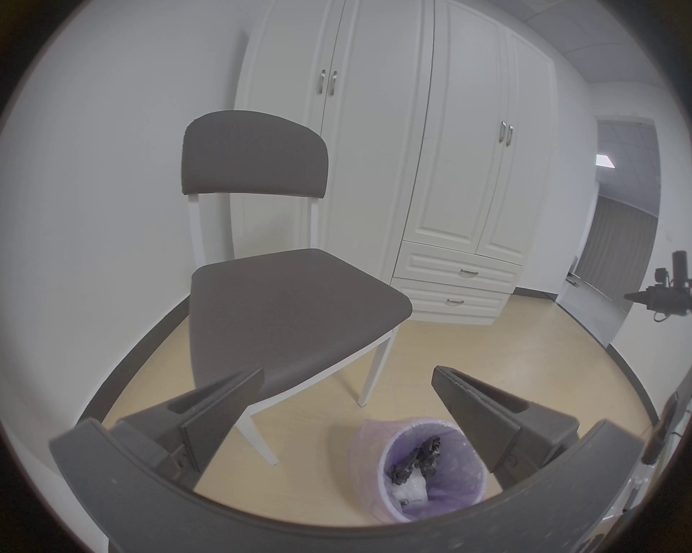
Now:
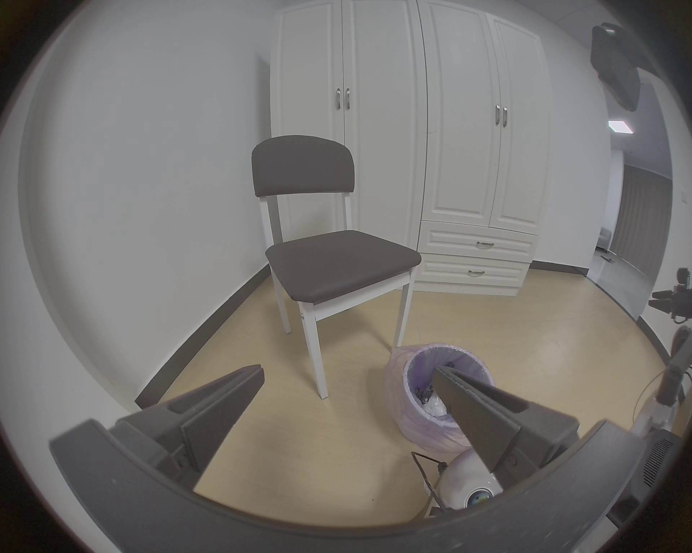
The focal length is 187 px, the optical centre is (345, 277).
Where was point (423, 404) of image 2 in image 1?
[399, 487]
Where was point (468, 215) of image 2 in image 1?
[455, 240]
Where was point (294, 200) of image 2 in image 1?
[249, 201]
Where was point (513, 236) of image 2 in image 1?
[498, 265]
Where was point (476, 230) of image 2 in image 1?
[461, 257]
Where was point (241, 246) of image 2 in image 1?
[182, 252]
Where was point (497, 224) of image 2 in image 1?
[484, 251]
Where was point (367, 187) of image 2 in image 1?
[342, 194]
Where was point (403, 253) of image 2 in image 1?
[389, 302]
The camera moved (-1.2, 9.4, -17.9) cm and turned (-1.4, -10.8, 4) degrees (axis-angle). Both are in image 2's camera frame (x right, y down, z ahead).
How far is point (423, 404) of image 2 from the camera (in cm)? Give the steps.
In image 1: (399, 487)
Lens distortion: too large to triangulate
Estimated depth ≈ 41.7 cm
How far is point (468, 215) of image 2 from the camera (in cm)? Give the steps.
In image 1: (455, 240)
Lens distortion: too large to triangulate
Estimated depth ≈ 85.5 cm
